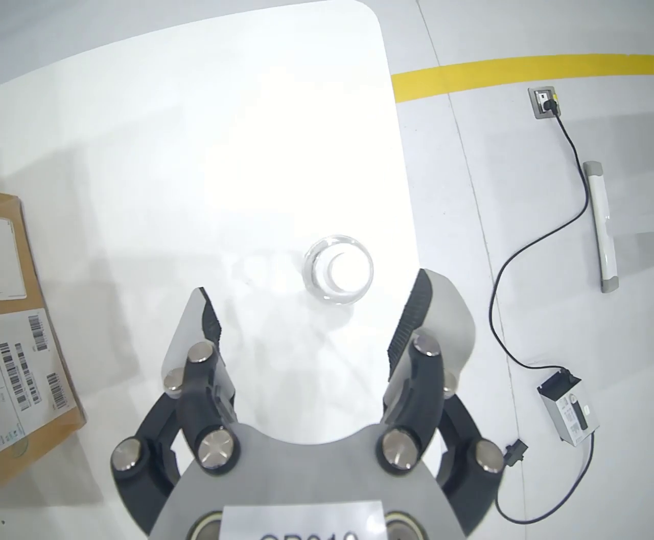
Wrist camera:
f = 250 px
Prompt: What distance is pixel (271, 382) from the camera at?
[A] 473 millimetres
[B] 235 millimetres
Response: B

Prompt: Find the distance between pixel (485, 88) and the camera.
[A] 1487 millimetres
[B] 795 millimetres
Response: B

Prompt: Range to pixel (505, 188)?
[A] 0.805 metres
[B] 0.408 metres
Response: A

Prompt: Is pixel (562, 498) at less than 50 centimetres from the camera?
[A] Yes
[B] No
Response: B

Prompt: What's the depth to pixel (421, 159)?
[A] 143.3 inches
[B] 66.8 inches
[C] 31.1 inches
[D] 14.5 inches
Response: C

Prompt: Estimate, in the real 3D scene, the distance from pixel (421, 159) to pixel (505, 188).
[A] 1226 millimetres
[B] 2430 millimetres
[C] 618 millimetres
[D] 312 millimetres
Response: D

